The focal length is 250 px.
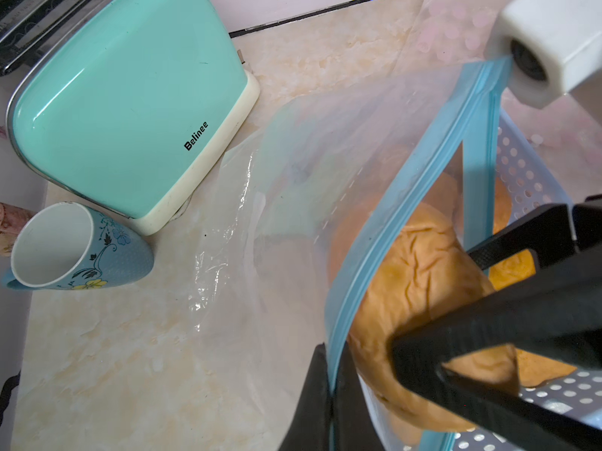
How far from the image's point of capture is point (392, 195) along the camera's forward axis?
0.088 meters

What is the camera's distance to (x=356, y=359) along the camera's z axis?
0.094 meters

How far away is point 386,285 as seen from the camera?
90mm

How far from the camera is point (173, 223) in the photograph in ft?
1.242

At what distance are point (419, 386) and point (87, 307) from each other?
42.4cm

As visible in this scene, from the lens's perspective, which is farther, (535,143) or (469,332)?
(535,143)

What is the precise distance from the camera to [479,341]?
6.5 cm

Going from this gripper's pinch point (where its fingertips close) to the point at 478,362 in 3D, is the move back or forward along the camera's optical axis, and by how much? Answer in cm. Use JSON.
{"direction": "back", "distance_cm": 2.3}

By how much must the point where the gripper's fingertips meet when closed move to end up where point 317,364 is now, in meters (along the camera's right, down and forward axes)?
(-0.005, -0.006, -0.015)

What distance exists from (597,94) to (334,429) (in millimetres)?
130

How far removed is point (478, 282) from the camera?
8.7cm

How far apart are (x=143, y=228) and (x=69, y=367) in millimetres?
174

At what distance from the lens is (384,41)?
422mm

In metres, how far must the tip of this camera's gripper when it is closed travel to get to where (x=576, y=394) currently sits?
0.264

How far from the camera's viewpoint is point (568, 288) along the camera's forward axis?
5.3cm

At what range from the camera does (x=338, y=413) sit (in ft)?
0.216

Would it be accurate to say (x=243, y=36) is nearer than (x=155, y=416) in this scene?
No

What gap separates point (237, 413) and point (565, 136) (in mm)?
547

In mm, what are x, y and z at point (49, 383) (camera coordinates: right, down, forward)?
(-294, 175, 341)

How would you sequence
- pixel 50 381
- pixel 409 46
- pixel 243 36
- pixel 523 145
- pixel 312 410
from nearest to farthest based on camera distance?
pixel 312 410
pixel 523 145
pixel 50 381
pixel 409 46
pixel 243 36

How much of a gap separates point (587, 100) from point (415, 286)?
89 mm

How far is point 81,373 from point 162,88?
1.075 feet

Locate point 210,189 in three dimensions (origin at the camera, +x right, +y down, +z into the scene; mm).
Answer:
(-131, -51, 385)

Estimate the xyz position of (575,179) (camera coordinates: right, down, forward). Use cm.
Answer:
(37.2, -5.8, 30.0)

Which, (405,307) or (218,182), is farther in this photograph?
(218,182)

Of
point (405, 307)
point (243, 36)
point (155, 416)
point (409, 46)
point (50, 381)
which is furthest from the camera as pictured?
point (243, 36)

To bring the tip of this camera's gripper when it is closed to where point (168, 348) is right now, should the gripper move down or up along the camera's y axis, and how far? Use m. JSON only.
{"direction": "down", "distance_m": 0.092}
